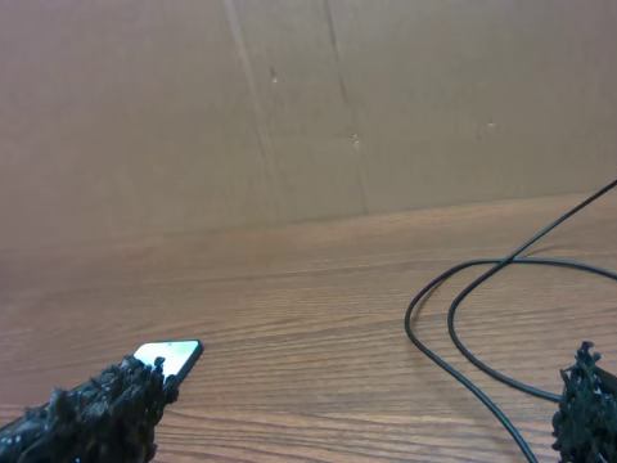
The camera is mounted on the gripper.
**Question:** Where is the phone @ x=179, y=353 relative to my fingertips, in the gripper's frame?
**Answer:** Left by 19.0 centimeters, down by 21.8 centimeters, forward by 25.8 centimeters

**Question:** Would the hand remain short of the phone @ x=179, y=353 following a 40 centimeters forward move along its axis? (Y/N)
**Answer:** N

